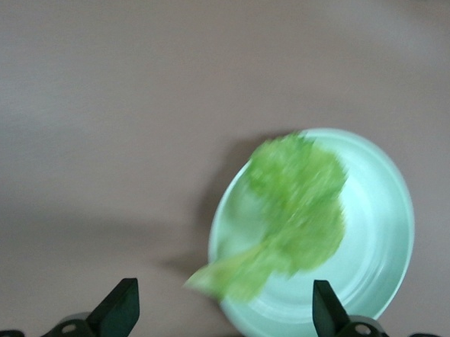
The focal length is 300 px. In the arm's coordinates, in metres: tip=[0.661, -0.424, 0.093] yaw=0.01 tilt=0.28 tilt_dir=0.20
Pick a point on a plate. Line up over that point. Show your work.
Plate: pixel (366, 269)
Going straight down, the gripper lands at: (201, 251)
Offset right in the picture ≈ 0.166 m
Offset up in the picture ≈ -0.031 m
Picture right, in the arm's axes = (cos(yaw), sin(yaw)) = (cos(0.01), sin(0.01)) = (1.000, 0.010)
Picture up, in the arm's axes = (-sin(yaw), cos(yaw)) = (-0.010, 1.000)
Move = offset right × picture right + offset up × picture up = 0.166 × (1.000, 0.010) + (-0.031) × (-0.010, 1.000) = (0.166, -0.029) m
New position = tip + move = (0.661, -0.424) + (0.166, -0.029) = (0.827, -0.453) m
Length of the move = √(0.166² + (-0.029)²) = 0.169 m
Lined up already (within 0.02 m)? 0.169 ≥ 0.02, so no
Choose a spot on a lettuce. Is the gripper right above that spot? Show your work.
Lettuce: pixel (297, 178)
Going straight down, the gripper lands at: (201, 251)
Offset right in the picture ≈ 0.076 m
Offset up in the picture ≈ 0.064 m
Picture right, in the arm's axes = (cos(yaw), sin(yaw)) = (cos(0.01), sin(0.01)) = (1.000, 0.010)
Picture up, in the arm's axes = (-sin(yaw), cos(yaw)) = (-0.010, 1.000)
Move = offset right × picture right + offset up × picture up = 0.076 × (1.000, 0.010) + 0.064 × (-0.010, 1.000) = (0.075, 0.065) m
New position = tip + move = (0.661, -0.424) + (0.075, 0.065) = (0.736, -0.359) m
Length of the move = √(0.075² + 0.065²) = 0.099 m
Lined up (within 0.02 m)? 0.099 ≥ 0.02, so no
